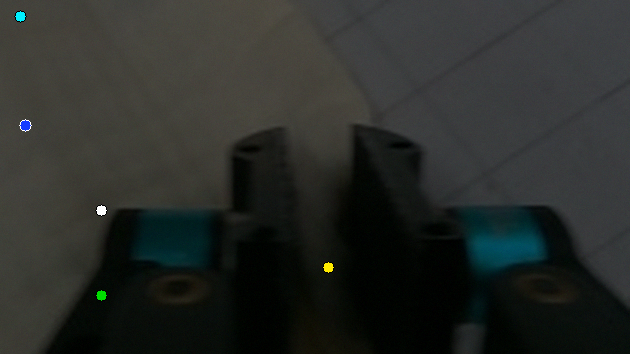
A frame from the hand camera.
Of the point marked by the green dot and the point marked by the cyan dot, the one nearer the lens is the point marked by the green dot.
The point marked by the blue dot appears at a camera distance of 4.7 inches.
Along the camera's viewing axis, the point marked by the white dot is 4.2 inches out.
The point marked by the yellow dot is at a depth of 3.8 inches.
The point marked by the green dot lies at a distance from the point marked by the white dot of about 1.4 inches.
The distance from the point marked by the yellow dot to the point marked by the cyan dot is 3.5 inches.
